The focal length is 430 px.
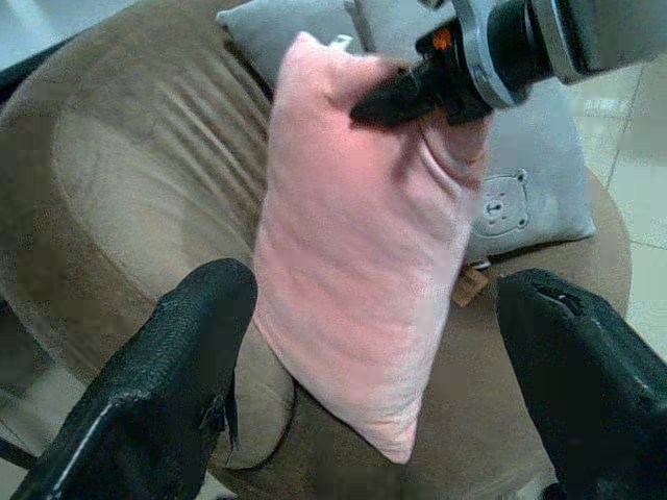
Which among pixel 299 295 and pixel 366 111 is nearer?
pixel 366 111

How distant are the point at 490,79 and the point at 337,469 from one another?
42.8 centimetres

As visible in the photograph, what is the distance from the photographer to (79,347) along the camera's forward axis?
351mm

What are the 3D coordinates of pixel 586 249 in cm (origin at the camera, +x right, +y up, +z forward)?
(33.6, -0.2, 58.0)

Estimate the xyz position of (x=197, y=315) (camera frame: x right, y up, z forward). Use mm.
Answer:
(-24, -11, 72)

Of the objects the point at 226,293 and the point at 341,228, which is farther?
the point at 341,228

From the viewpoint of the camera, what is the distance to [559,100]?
51.5 centimetres

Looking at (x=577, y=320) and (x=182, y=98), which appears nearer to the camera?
(x=577, y=320)

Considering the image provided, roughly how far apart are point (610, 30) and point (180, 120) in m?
0.497

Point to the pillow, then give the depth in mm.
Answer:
(354, 260), 394 mm

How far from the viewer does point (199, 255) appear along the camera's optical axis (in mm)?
488

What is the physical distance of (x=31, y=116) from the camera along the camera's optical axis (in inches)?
18.00

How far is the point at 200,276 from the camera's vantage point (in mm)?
86

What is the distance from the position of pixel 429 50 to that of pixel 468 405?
1.264ft

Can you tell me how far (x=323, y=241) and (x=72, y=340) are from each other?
230 mm

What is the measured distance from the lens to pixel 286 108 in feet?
1.307

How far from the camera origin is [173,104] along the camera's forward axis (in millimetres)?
554

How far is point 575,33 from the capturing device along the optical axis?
198 millimetres
